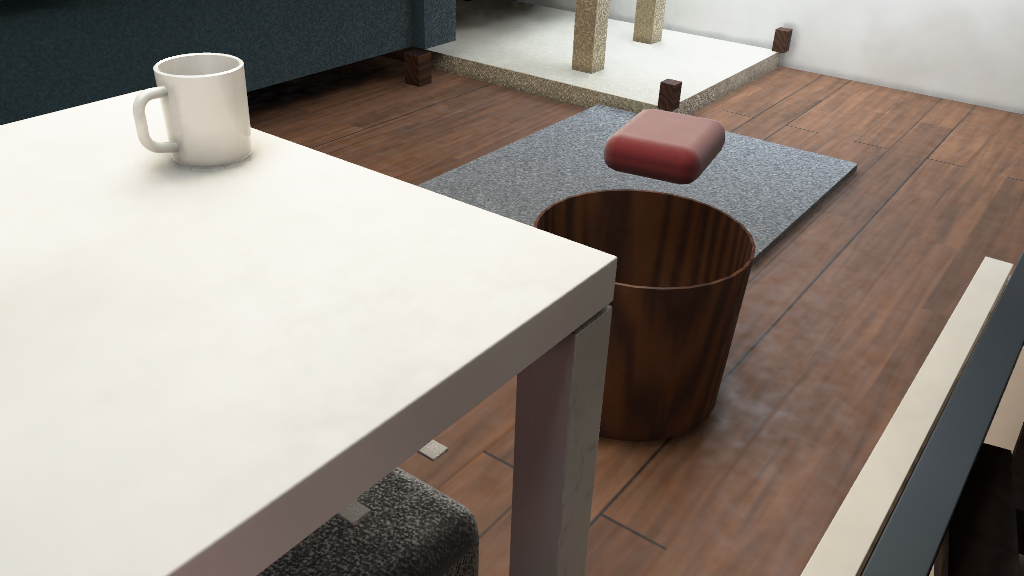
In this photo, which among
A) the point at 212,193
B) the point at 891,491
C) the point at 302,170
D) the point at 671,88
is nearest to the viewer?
the point at 212,193

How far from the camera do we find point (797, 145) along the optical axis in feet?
10.149

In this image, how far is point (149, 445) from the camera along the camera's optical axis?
50.4cm

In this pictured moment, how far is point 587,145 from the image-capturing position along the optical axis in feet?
9.666

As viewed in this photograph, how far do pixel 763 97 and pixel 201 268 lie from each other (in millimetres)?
3270

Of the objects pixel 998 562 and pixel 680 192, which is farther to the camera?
pixel 680 192

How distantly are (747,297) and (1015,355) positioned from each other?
102.4 centimetres

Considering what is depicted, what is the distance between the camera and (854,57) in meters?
3.789

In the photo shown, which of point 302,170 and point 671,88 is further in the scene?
point 671,88

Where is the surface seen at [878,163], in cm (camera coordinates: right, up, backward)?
(127.6, 43.4, -296.2)

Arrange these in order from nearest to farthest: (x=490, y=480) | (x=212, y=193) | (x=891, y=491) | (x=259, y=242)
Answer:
(x=259, y=242) → (x=212, y=193) → (x=891, y=491) → (x=490, y=480)

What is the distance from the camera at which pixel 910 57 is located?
143.77 inches

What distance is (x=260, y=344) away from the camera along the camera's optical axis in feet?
1.964

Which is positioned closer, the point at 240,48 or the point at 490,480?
the point at 490,480

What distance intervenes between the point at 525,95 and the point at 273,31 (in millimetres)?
1045

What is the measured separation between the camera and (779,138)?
3.152 metres

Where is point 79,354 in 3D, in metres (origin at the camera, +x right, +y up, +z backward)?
(-0.296, -0.045, -0.582)

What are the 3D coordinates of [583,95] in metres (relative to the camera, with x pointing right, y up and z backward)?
(0.283, 0.763, -3.371)

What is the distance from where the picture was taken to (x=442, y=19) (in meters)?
3.541

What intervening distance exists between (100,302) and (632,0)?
4078 mm

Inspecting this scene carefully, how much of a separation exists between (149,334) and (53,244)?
184 millimetres

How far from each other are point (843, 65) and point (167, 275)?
3748 mm

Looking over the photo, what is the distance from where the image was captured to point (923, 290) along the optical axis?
219.6 centimetres
